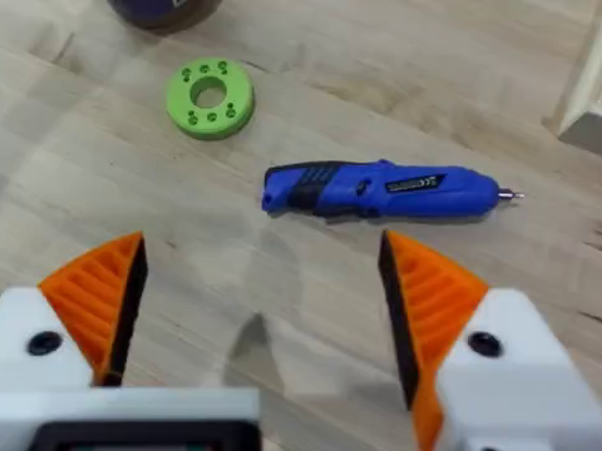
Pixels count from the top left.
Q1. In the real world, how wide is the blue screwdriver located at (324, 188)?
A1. 4.7 cm

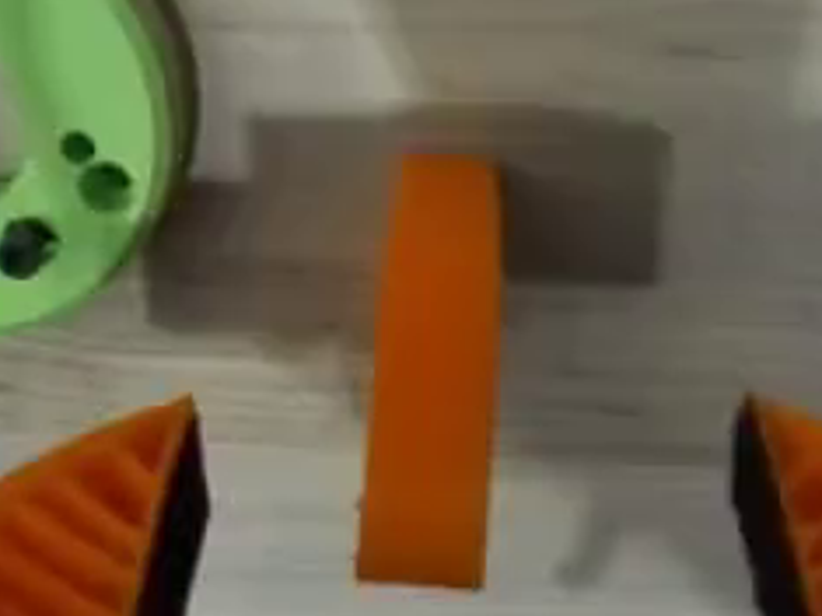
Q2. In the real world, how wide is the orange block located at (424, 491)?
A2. 1.8 cm

